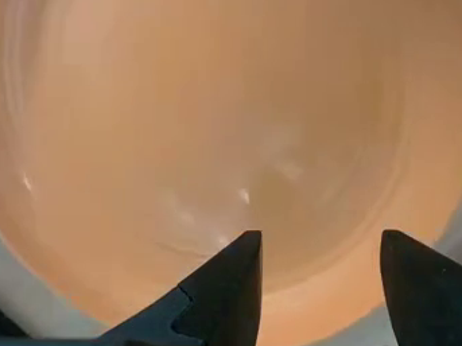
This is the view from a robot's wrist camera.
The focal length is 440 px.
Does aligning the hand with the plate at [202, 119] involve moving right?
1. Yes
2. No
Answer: 2. No
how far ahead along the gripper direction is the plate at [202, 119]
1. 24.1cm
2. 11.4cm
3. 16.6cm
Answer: 2. 11.4cm
